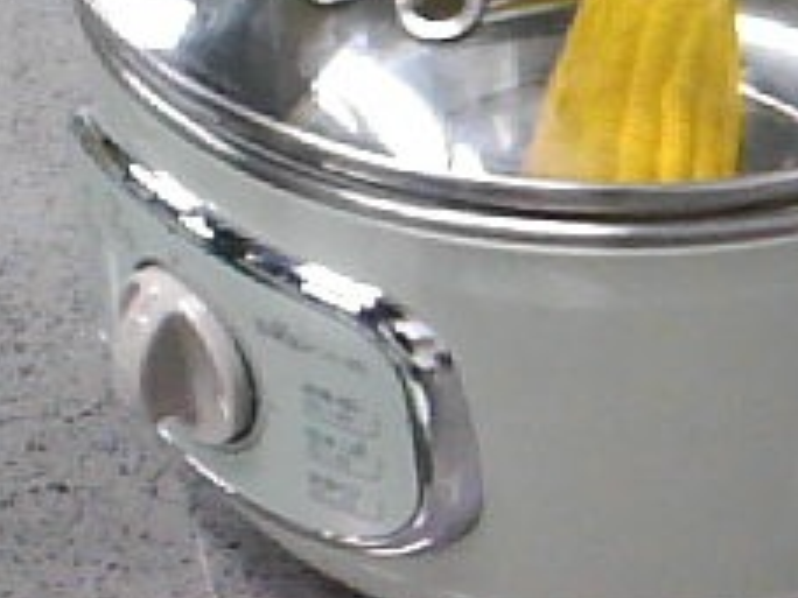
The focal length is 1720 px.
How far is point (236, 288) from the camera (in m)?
0.32
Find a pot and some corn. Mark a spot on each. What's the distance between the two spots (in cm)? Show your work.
Pot: pixel (540, 407), depth ≈ 31.9 cm
Corn: pixel (642, 99), depth ≈ 39.4 cm
Offset across the image ≈ 7.2 cm
Depth offset = 39.4 − 31.9 = 7.5 cm
Total distance = √(offset across the image² + depth offset²) = √(7.2² + 7.5²) = 10.4 cm
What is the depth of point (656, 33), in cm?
41.5
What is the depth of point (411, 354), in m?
0.31
